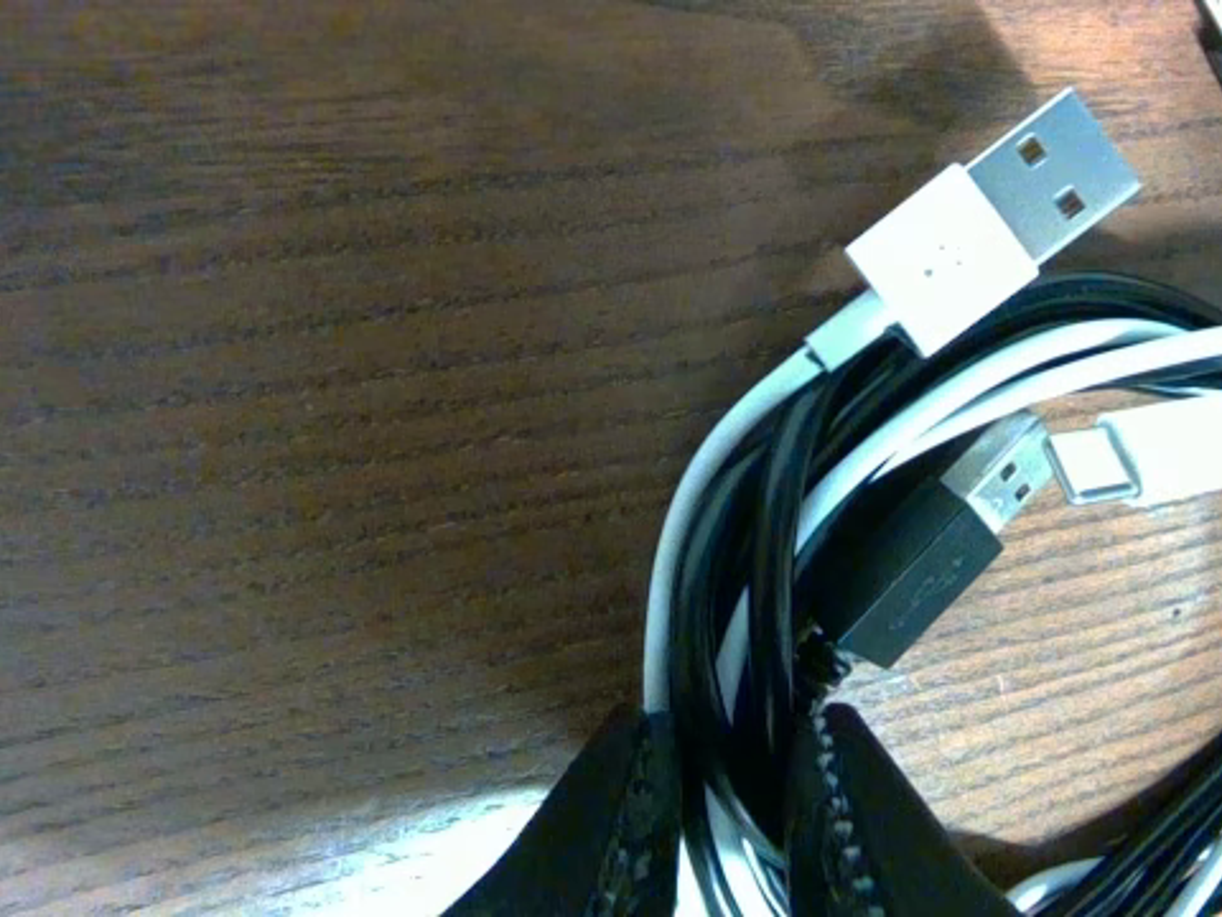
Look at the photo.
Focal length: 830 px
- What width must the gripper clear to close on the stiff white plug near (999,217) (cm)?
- Looks like 1.3 cm.
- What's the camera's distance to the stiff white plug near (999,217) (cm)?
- Estimated at 7.9 cm.
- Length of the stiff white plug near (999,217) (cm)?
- Roughly 2.7 cm at its longest.
